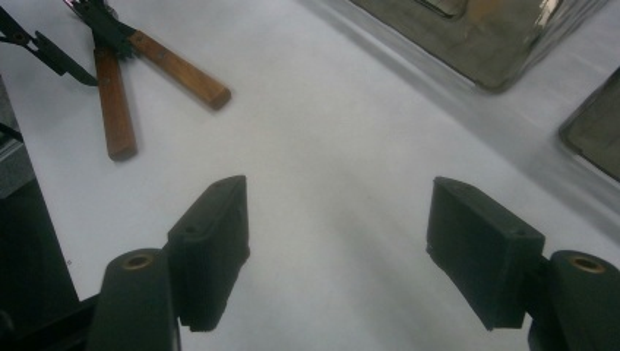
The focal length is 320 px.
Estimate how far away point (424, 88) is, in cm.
18.3
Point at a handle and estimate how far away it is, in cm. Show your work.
Location: (117, 120)
Edges: (101, 105), (126, 101)
Size in pixels = sqrt((126 - 101)^2 + (105 - 101)^2) = 25 px
Real size: about 1.7 cm
Depth = focal length * real size / size in pixels = 320 * 1.7 / 25 = 21.8 cm
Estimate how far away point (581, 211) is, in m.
0.14
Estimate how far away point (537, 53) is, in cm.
15.8
